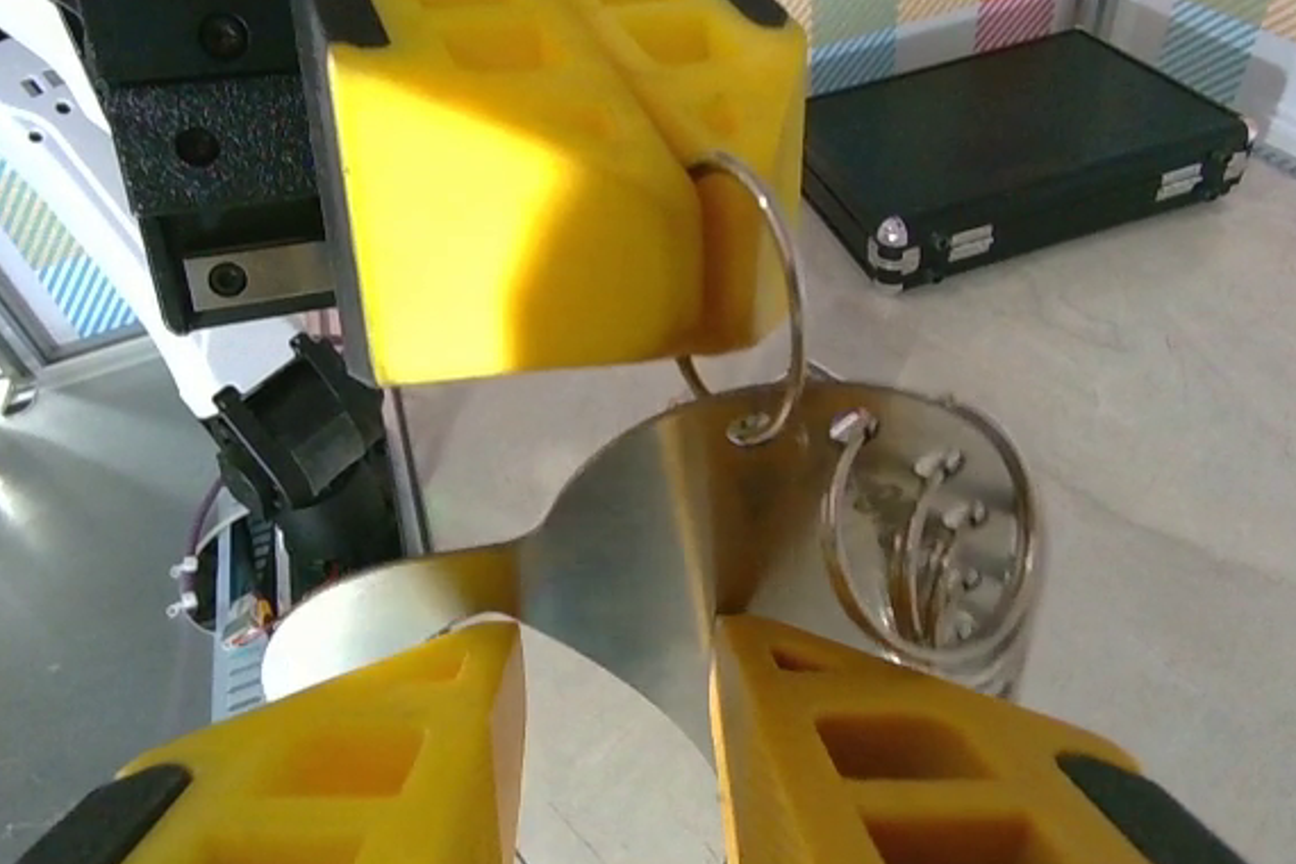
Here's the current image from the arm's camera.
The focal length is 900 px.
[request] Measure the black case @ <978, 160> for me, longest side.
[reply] 30.1 centimeters
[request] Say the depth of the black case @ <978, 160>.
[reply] 65.7 centimeters
